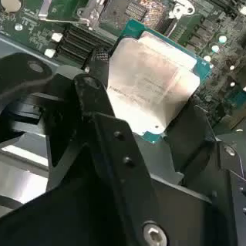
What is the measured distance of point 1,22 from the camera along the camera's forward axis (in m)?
0.313

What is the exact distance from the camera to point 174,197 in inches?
3.41

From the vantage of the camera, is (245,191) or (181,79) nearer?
(245,191)

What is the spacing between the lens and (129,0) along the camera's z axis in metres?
0.291

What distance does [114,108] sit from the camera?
14.3cm

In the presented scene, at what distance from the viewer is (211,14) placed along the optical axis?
0.301 m

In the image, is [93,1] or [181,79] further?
[93,1]

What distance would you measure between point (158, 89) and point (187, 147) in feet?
0.098

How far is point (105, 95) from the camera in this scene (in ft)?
0.348

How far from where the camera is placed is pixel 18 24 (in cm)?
31.1

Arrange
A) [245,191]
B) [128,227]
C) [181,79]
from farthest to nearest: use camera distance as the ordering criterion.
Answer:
[181,79], [245,191], [128,227]

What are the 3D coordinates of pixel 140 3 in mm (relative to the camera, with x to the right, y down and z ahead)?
(17, -117, 293)

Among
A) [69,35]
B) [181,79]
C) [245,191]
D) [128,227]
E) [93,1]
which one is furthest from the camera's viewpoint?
[69,35]

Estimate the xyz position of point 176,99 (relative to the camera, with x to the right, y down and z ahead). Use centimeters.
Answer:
(2.5, -1.1, 14.3)

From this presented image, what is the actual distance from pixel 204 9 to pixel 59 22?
148 millimetres

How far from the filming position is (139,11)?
298mm

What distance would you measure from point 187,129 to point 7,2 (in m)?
0.245

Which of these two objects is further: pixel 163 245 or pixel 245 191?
pixel 245 191

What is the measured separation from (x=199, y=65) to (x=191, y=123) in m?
0.031

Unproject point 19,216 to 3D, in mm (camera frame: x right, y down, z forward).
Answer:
(-21, 19, 64)

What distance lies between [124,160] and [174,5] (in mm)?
253

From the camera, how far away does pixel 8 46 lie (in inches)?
12.35

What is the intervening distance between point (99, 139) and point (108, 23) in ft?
0.813
